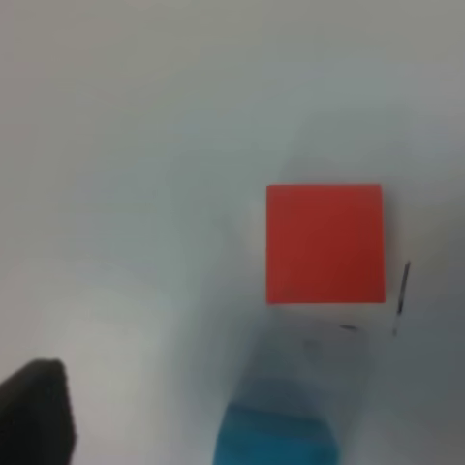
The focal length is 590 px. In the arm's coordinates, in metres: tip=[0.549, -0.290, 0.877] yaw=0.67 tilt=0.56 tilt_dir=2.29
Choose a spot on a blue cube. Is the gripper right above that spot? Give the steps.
Blue cube: pixel (277, 436)
Going straight down, the gripper lands at: (269, 357)
Offset right in the image ~ 0.002 m
Offset up in the image ~ -0.023 m
Image right, in the arm's axes = (cos(yaw), sin(yaw)) = (cos(0.67), sin(0.67)) = (0.784, 0.621)
Image up, in the arm's axes = (-sin(yaw), cos(yaw)) = (-0.621, 0.784)
Move = offset right * image right + offset up * image up = 0.002 * (0.784, 0.621) + (-0.023) * (-0.621, 0.784) = (0.016, -0.017) m
Target = tip + move = (0.549, -0.290) + (0.016, -0.017) = (0.565, -0.307) m
Length of the move = sqrt(0.016**2 + (-0.017)**2) = 0.023 m
Lined up (within 0.02 m)? 0.023 >= 0.02, so no
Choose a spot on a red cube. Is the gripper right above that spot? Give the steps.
Red cube: pixel (325, 245)
Going straight down, the gripper lands at: (269, 357)
Offset right in the image ~ 0.018 m
Offset up in the image ~ 0.037 m
Image right, in the arm's axes = (cos(yaw), sin(yaw)) = (cos(0.67), sin(0.67)) = (0.784, 0.621)
Image up, in the arm's axes = (-sin(yaw), cos(yaw)) = (-0.621, 0.784)
Move = offset right * image right + offset up * image up = 0.018 * (0.784, 0.621) + 0.037 * (-0.621, 0.784) = (-0.009, 0.040) m
Target = tip + move = (0.549, -0.290) + (-0.009, 0.040) = (0.540, -0.250) m
Length of the move = sqrt((-0.009)**2 + 0.040**2) = 0.041 m
Lined up (within 0.02 m)? 0.041 >= 0.02, so no
